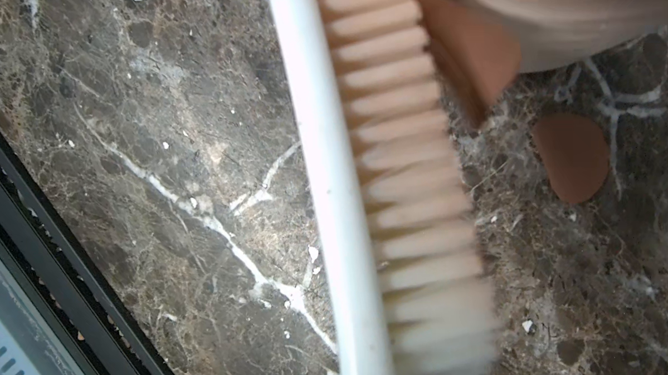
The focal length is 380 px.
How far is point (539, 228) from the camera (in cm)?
22.5
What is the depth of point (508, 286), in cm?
23.3
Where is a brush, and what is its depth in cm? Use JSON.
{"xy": [394, 125], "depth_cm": 7.2}
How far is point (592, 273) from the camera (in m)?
0.225
